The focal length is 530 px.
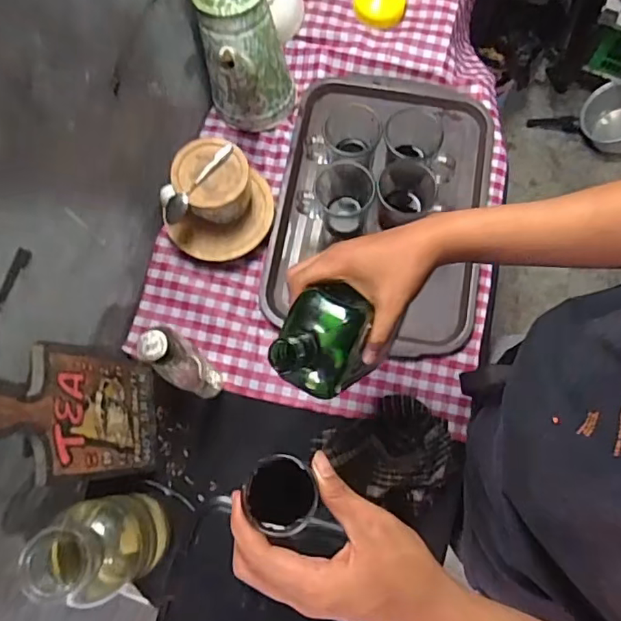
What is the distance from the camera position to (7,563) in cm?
62.9

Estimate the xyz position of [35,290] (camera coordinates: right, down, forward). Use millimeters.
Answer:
(-275, -22, 565)

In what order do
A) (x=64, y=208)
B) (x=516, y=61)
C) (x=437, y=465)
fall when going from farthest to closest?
(x=516, y=61) → (x=437, y=465) → (x=64, y=208)

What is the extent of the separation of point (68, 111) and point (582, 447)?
1.793 feet

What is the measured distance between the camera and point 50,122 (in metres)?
0.526

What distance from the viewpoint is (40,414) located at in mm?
550

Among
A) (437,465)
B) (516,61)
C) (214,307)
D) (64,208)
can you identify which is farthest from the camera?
(516,61)

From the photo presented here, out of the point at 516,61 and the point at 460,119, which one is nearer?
the point at 460,119

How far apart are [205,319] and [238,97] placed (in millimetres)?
323

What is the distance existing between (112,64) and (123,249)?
0.226 metres

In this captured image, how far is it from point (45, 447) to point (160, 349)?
0.142 metres

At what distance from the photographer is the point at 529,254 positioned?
452 mm

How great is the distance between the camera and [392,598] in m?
0.318

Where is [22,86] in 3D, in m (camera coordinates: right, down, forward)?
(-0.244, -0.194, 0.476)

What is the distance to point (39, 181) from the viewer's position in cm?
52.9

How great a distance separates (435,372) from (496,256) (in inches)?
11.96

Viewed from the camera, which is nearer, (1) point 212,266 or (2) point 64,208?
(2) point 64,208

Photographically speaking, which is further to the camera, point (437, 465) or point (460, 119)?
point (460, 119)

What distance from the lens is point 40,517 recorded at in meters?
0.693

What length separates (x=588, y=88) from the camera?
1.617 meters

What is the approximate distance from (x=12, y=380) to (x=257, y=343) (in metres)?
0.299

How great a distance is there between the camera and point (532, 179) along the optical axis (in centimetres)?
160.0

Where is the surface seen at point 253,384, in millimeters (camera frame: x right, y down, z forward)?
(-74, 102, 749)
